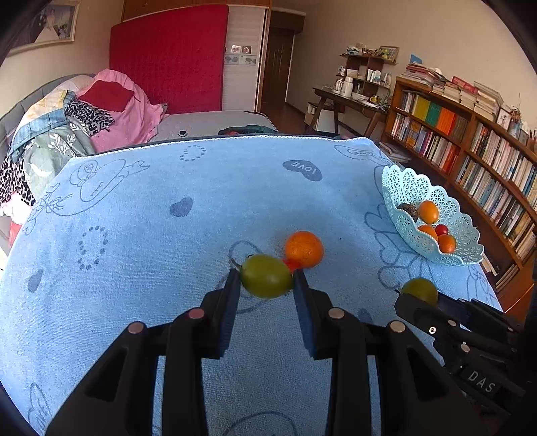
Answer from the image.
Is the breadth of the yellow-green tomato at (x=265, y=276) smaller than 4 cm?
yes
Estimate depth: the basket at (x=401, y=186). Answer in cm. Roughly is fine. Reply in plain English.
31 cm or so.
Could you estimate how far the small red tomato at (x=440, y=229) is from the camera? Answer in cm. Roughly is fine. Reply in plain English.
Looks like 25 cm.
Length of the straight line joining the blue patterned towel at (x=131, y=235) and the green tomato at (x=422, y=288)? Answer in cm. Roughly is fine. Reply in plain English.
About 29 cm.
